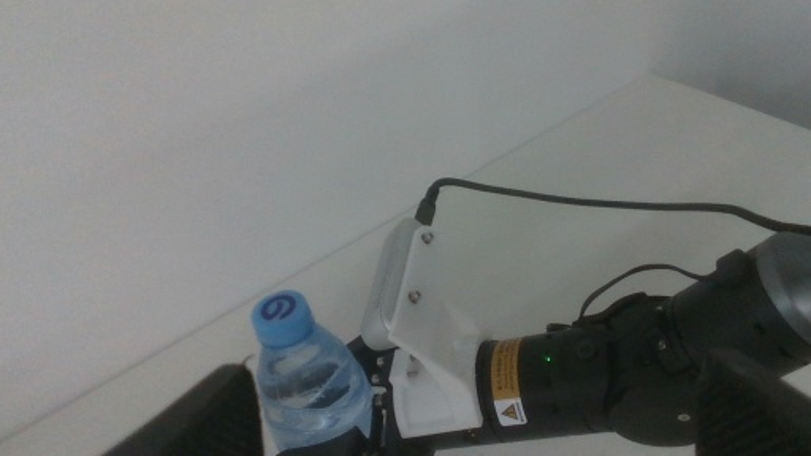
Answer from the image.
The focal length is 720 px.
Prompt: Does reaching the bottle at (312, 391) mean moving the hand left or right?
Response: left

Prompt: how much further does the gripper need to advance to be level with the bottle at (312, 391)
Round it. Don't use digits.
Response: twenty-three centimetres

